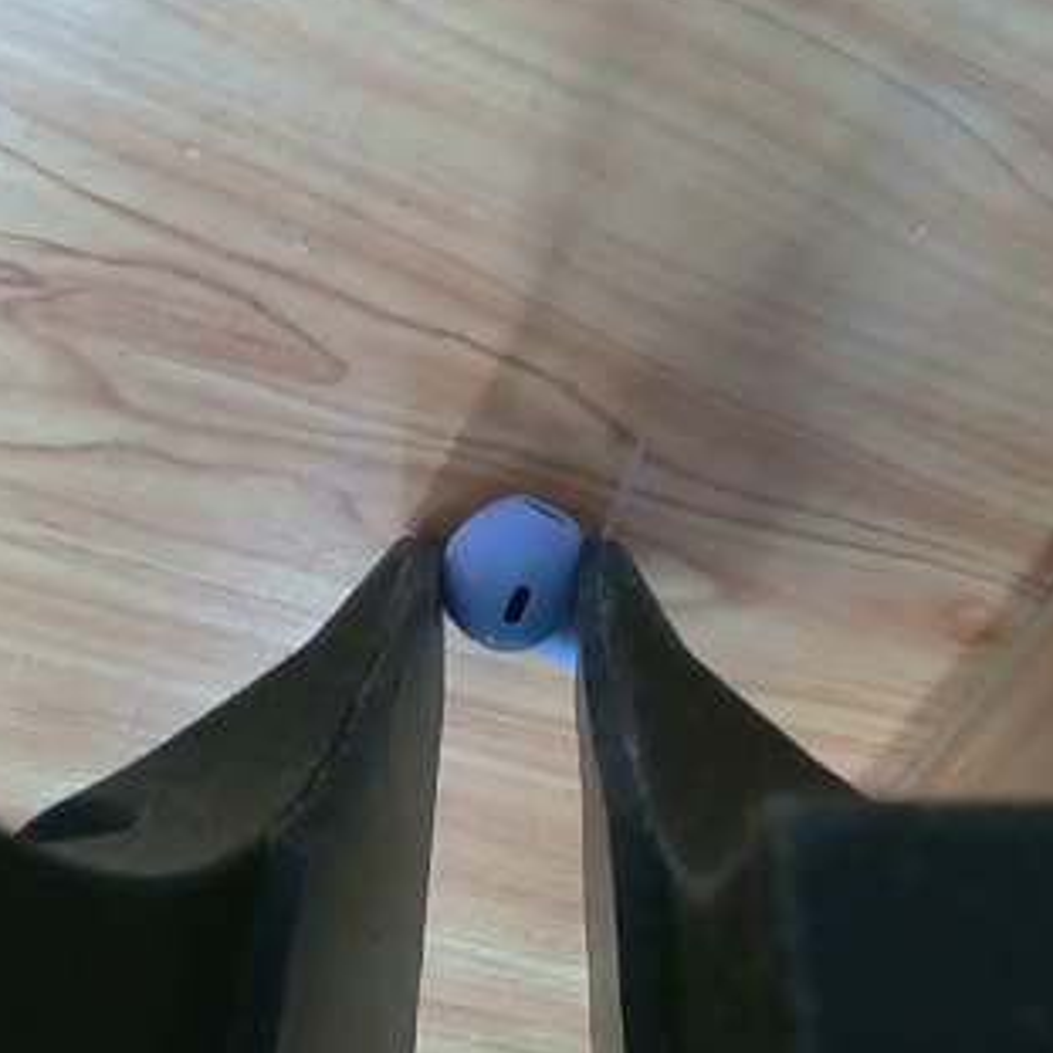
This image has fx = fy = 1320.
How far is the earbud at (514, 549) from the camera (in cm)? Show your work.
Actual span ~ 1.7 cm
Edge pixels: (502, 647), (521, 496)
Span in pixels = sqrt((521 - 502)**2 + (647 - 496)**2) = 152 px
Depth = focal length * actual span / span in pixels = 1320 * 1.7 / 152 = 14.8 cm
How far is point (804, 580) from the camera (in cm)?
15.3
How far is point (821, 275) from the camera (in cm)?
12.8
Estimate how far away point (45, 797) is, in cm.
18.0
